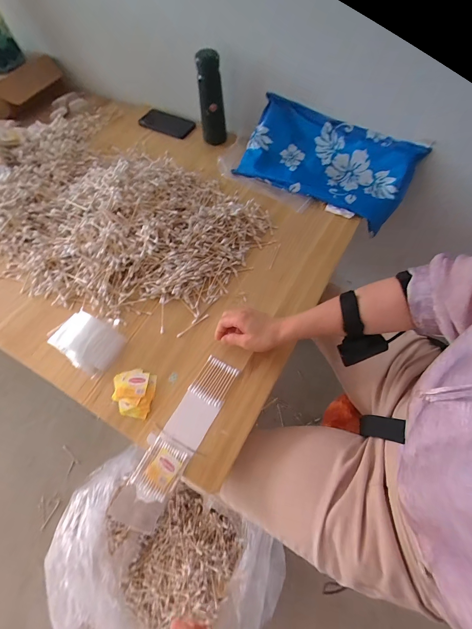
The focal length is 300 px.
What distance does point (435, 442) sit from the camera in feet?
0.884

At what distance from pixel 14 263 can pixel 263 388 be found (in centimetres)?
54.4

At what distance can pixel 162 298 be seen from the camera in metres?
0.543

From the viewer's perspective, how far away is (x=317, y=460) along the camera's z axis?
0.463 m

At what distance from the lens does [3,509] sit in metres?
0.768

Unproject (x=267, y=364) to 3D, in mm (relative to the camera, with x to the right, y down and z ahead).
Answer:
(49, 79, 472)

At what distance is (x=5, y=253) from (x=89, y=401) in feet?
1.226

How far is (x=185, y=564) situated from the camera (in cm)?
64.9

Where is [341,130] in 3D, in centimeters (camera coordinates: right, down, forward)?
(17.7, -31.0, 50.6)

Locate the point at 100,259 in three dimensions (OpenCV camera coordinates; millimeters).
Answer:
(-246, -100, 546)

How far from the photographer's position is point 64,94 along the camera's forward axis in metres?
0.800

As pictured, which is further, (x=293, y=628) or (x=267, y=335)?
(x=293, y=628)

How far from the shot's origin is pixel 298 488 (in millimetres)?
454

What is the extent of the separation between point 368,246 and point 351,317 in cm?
27.7

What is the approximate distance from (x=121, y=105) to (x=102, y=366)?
68.1cm

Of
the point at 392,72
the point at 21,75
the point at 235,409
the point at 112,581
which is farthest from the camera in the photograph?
the point at 21,75

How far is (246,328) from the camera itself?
44.8cm

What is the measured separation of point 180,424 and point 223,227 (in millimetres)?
353

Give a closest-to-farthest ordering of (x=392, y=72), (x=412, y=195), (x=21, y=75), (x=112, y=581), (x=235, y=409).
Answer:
(x=392, y=72) → (x=235, y=409) → (x=412, y=195) → (x=112, y=581) → (x=21, y=75)

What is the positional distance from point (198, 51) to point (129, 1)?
0.215 meters

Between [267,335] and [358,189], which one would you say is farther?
[358,189]

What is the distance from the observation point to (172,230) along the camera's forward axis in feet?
1.819

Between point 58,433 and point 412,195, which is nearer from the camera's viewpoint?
point 412,195
